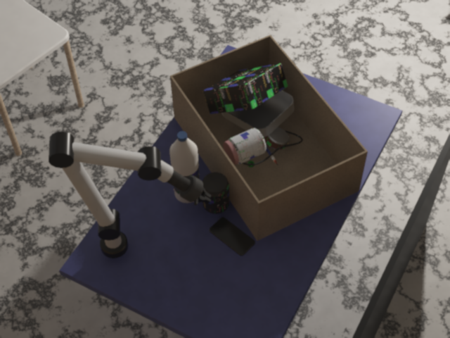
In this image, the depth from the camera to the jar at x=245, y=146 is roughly 8 feet.
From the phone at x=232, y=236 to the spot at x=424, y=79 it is 6 feet.
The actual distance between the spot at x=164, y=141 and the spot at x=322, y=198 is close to 2 feet.
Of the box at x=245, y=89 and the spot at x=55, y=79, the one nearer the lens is the box at x=245, y=89.
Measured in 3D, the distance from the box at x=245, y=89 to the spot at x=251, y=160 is 1 foot.
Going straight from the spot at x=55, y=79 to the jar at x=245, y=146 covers 5 feet.
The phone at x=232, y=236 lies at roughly 8 feet from the camera.
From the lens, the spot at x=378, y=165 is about 12 feet away.
